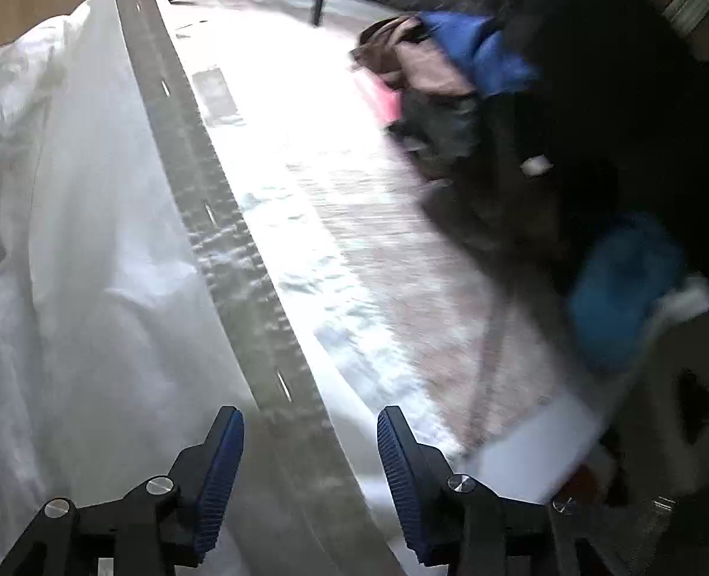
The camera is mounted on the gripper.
Can you tell how far the surface at (314, 512) is from the camera?
5.3 inches
How much distance separates the camera from the surface at (139, 177)?
6.9 inches
How far does the camera sit from the surface at (599, 361)?
10.9 inches
Can you measure the surface at (599, 361) to the surface at (139, 177)?
15.3 inches
How far from the surface at (314, 512) is the surface at (227, 227)?
6.0 inches
